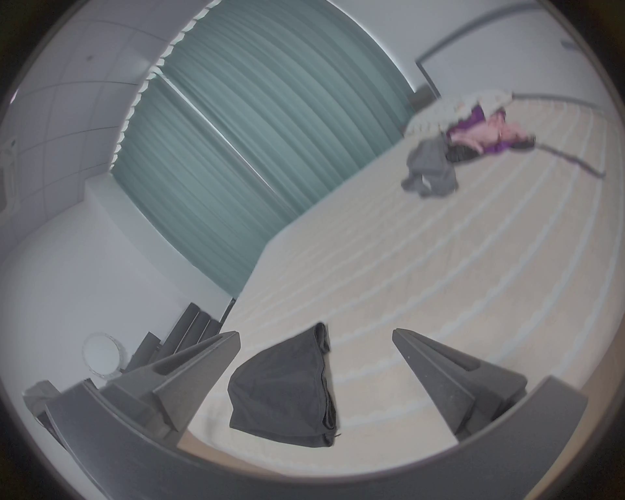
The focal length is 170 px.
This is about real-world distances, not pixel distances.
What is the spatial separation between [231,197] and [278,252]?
1.046m

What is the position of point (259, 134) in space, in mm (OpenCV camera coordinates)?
(-485, -1071, 1337)

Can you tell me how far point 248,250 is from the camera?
6.590ft

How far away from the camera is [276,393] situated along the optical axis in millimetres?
292

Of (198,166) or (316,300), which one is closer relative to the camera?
(316,300)

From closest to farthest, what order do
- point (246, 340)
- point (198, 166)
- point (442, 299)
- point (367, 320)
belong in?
point (442, 299), point (367, 320), point (246, 340), point (198, 166)

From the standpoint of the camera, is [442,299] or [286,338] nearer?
[442,299]

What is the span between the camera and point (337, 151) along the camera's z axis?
1411 mm

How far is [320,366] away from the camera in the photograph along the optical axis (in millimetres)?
284

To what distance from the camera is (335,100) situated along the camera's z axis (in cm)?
116.6

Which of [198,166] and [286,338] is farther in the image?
[198,166]

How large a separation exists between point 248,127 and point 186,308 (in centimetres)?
227.0

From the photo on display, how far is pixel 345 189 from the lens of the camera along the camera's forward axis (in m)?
1.099

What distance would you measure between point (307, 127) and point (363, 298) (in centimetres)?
153.5

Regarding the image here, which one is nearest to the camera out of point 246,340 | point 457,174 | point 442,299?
point 442,299

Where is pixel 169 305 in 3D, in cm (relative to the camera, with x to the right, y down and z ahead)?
(-186.0, 72.1, 172.8)

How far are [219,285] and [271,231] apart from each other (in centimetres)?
133.5

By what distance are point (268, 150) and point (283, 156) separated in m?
0.154

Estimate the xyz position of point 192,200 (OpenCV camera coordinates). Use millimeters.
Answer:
(-1408, -583, 1692)

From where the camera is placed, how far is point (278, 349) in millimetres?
392

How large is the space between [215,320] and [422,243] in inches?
98.01

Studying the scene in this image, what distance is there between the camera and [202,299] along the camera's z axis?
202.6 centimetres

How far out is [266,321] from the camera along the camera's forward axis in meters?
0.561
